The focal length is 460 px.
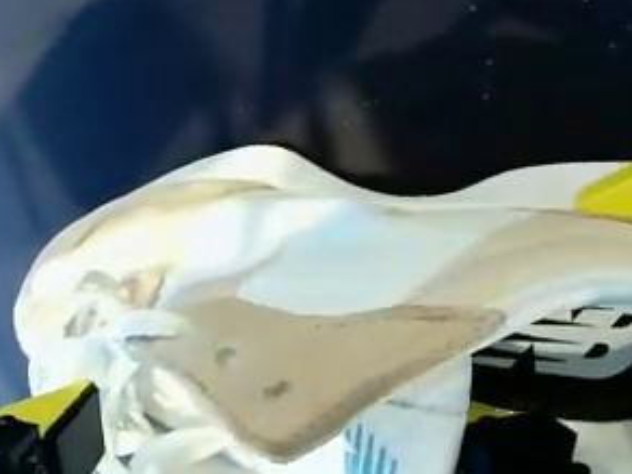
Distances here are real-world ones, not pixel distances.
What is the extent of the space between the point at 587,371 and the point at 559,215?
0.06 m

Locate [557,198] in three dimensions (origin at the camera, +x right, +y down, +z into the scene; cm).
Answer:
(7.7, -1.1, 13.0)

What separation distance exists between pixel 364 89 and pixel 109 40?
0.12 m

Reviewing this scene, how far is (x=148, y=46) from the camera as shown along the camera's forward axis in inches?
7.07

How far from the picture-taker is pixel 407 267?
0.285 ft

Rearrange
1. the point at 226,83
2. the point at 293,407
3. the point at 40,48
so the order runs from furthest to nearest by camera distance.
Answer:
the point at 40,48, the point at 226,83, the point at 293,407

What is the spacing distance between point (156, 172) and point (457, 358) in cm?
16.5

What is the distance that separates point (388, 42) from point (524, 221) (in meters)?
0.09

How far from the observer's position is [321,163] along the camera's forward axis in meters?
0.17

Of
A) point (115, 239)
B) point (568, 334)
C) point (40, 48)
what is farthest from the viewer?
point (40, 48)

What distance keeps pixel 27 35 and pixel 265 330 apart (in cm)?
23.0

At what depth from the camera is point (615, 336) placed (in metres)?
0.12

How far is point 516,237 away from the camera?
0.279ft

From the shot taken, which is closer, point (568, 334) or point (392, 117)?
point (568, 334)

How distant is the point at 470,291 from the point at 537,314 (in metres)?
0.01

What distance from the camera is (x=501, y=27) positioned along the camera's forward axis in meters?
0.14

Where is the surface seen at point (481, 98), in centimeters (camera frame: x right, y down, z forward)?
(5.8, -4.6, 14.6)

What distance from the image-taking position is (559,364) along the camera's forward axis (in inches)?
4.91

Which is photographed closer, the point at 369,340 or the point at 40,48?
the point at 369,340

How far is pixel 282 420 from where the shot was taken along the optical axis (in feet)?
0.22

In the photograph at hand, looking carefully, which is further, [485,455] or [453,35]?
[453,35]

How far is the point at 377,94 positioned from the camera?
0.16 metres

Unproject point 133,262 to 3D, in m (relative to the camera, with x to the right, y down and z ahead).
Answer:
(-0.055, 0.008, 0.132)
